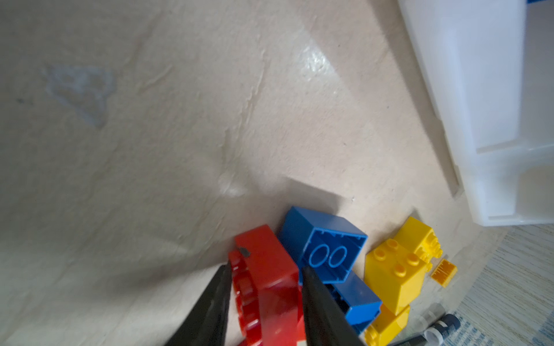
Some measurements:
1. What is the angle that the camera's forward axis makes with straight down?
37 degrees
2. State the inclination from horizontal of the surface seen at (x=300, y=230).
89 degrees
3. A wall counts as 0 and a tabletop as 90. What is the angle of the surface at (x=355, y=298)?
6 degrees
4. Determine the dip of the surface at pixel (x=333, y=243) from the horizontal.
32 degrees
